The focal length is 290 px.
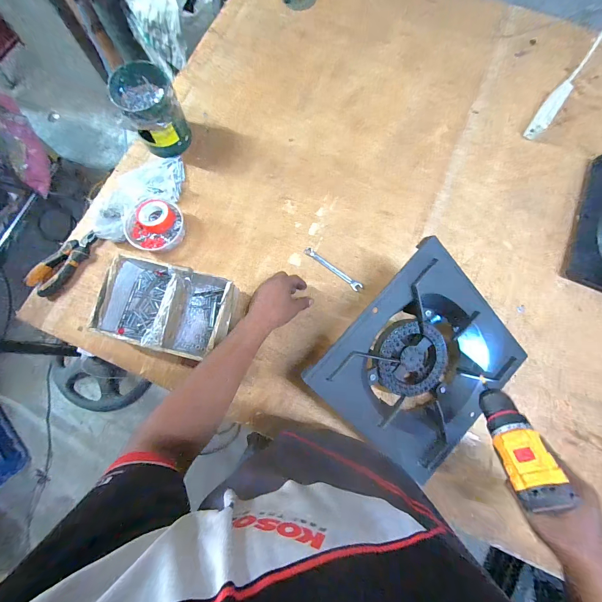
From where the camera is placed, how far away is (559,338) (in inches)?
22.38

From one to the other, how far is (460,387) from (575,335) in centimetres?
28.3

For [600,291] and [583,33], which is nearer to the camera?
[600,291]

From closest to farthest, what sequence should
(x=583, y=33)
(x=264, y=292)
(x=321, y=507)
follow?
(x=321, y=507) → (x=264, y=292) → (x=583, y=33)

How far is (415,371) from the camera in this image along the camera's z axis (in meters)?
0.512

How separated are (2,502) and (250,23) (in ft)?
6.329

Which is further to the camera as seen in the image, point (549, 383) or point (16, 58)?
point (16, 58)

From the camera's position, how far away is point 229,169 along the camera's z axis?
24.92 inches

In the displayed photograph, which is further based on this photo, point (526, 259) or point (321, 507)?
point (526, 259)

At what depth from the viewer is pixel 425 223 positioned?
61.9cm

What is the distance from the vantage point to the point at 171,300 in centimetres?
48.2

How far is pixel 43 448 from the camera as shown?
4.072 feet

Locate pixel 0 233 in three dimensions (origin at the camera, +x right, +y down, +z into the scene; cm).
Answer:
(-132.5, -29.9, 126.7)

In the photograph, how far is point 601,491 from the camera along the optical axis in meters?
0.516

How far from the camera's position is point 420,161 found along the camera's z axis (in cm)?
63.4

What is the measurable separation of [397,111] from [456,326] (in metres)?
0.515

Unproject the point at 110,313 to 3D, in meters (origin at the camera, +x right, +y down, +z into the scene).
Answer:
(-0.357, 0.023, 0.537)

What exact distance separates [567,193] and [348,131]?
49.6 centimetres

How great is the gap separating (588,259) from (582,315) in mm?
127

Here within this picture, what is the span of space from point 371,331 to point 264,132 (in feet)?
1.690

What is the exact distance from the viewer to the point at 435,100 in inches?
26.39

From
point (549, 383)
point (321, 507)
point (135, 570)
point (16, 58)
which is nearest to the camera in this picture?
point (135, 570)

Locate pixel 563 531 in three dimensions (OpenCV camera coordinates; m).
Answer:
(0.302, 0.265, 0.330)
